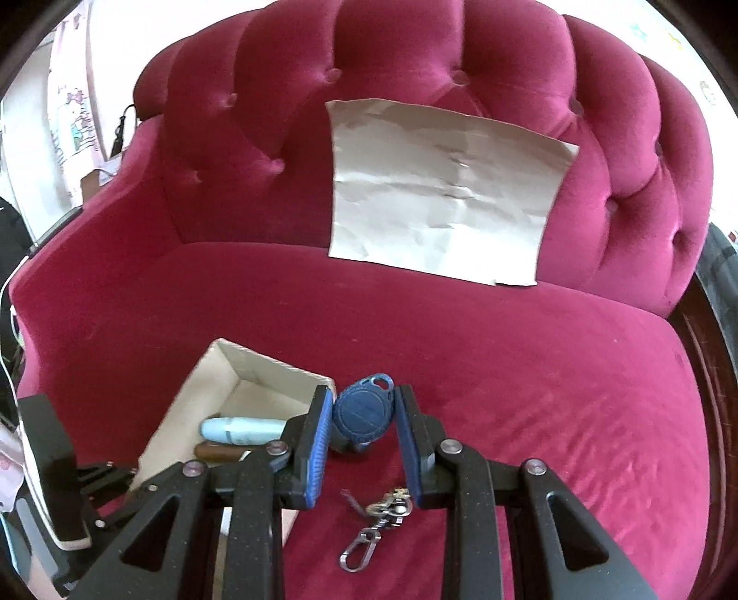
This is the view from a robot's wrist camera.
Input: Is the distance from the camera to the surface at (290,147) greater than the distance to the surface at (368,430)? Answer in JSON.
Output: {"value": true}
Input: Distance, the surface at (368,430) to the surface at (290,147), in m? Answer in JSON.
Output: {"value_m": 0.409}
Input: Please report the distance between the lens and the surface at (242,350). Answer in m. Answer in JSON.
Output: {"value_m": 0.229}
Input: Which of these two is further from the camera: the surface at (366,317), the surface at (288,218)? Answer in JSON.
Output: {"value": "surface at (288,218)"}
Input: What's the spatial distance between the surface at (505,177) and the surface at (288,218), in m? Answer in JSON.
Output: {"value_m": 0.334}
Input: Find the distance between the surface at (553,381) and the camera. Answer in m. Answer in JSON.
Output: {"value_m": 0.261}
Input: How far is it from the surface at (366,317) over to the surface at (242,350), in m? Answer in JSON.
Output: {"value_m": 0.154}
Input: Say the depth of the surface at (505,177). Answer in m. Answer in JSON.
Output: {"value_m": 0.293}
